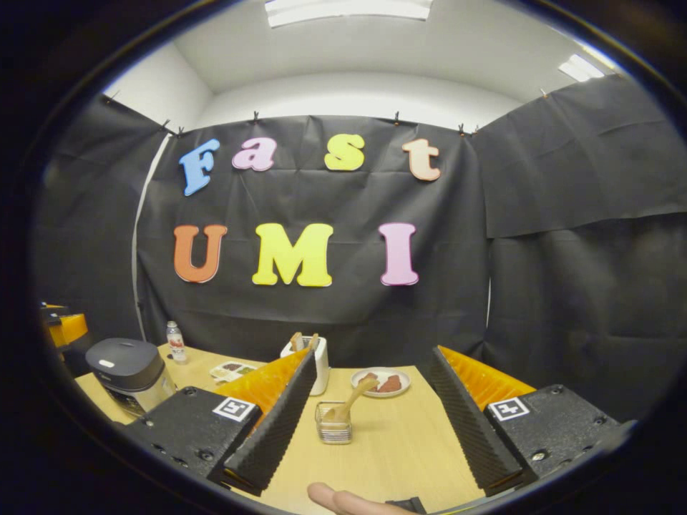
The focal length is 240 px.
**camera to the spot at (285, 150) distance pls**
110.0 cm

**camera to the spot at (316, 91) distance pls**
119.8 cm

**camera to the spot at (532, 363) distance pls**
59.2 cm

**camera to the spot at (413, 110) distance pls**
119.0 cm

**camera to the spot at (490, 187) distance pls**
97.1 cm

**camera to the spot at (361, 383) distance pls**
41.0 cm

